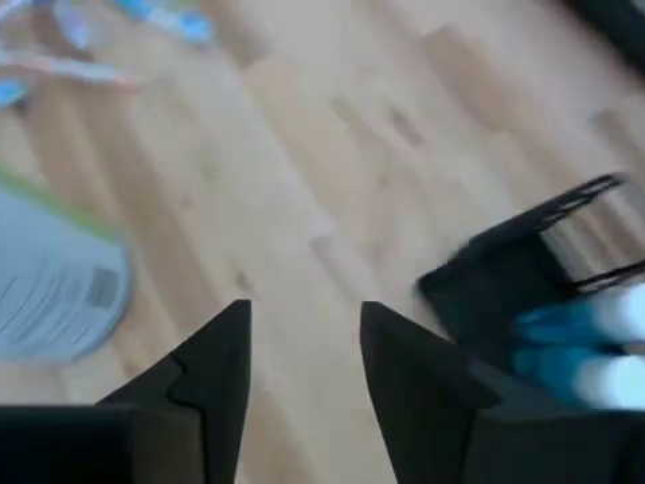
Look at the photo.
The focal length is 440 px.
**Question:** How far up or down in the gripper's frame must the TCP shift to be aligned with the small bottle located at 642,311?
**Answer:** 27 millimeters down

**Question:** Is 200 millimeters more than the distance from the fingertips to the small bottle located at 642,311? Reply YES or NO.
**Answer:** YES

